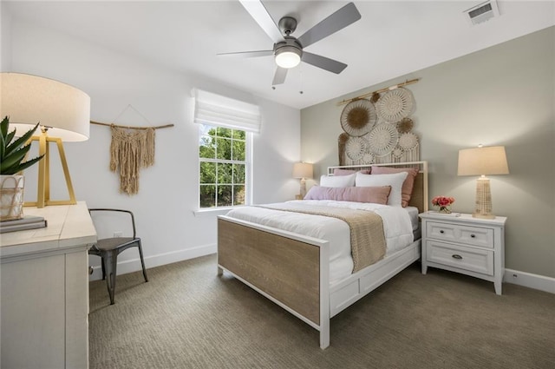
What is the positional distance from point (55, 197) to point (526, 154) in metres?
4.82

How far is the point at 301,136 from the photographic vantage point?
15.4ft

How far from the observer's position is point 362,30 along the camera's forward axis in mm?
2252

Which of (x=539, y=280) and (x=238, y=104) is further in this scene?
(x=238, y=104)

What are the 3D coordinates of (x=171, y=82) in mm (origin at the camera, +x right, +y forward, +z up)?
(-1404, 3000, 1352)

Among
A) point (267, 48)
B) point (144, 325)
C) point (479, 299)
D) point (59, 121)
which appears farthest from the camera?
point (267, 48)

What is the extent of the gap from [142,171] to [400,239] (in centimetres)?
302

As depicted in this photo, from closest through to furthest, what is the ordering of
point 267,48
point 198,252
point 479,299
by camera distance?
point 479,299
point 267,48
point 198,252

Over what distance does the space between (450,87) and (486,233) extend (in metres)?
1.79

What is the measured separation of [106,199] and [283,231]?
2.14 m

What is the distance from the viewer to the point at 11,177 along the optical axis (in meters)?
0.79

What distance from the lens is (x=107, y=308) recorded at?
6.32 ft

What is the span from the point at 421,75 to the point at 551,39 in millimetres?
1122

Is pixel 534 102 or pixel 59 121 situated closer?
pixel 59 121

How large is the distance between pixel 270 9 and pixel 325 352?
2.65 meters

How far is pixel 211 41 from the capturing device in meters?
2.41

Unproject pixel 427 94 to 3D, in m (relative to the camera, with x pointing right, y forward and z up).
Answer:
(1.99, 3.00, 1.19)

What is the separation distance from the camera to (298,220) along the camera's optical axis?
1817 mm

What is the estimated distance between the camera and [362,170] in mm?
3490

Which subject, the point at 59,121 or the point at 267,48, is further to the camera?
the point at 267,48

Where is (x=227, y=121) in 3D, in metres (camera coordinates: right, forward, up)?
(-0.76, 3.47, 0.97)

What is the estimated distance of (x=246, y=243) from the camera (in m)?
2.13

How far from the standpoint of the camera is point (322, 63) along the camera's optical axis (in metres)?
2.20
